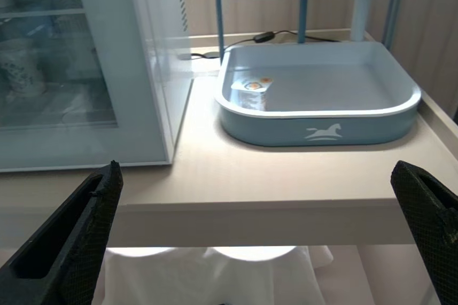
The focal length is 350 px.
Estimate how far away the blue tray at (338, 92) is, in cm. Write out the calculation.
Physical size ≈ 33.5 cm
Edge pixels: (215, 97), (419, 89)
Size in pixels = √((419 − 215)² + (97 − 89)²) = 204 px
Distance from the camera = focal length × physical size / size in pixels = 350 × 33.5 / 204 = 57.5 cm
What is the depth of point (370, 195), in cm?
46.1
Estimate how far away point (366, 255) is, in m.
0.91
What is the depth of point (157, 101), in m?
0.46
